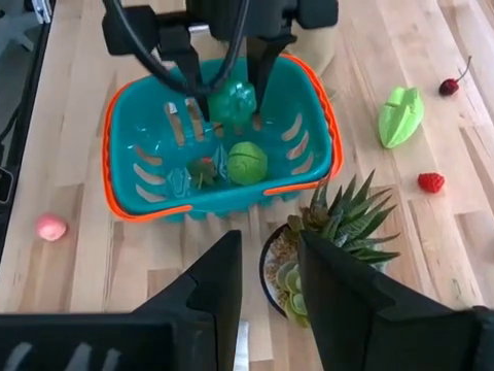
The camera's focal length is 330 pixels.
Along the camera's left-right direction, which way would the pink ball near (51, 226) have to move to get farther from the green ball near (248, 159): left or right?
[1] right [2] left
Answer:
[2] left
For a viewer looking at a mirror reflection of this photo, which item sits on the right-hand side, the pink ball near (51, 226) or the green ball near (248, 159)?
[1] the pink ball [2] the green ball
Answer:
[1] the pink ball
